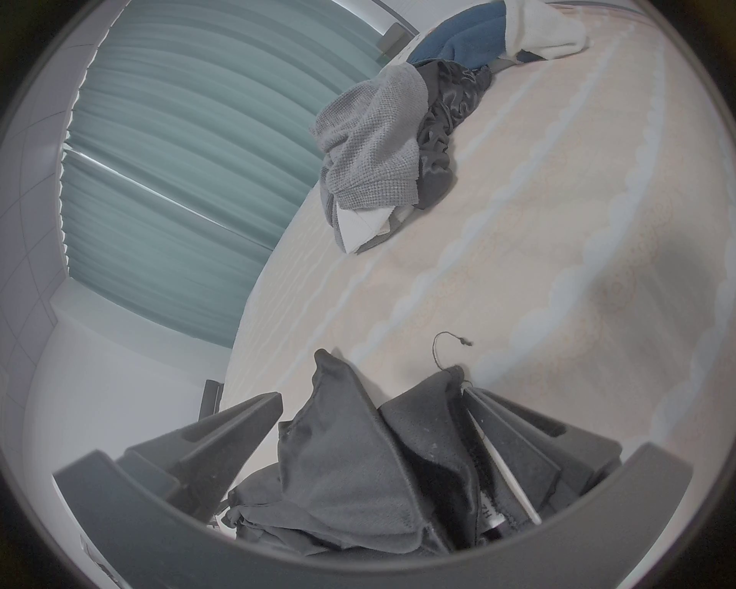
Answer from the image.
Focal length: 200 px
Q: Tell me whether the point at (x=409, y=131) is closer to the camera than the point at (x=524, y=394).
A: no
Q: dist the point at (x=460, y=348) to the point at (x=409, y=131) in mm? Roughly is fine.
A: Roughly 199 mm.
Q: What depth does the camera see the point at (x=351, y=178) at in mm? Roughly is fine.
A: 158 mm.
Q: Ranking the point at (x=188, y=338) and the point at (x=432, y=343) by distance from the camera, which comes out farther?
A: The farther one is the point at (x=188, y=338).
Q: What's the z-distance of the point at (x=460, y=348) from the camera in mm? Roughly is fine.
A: 109 mm, roughly.
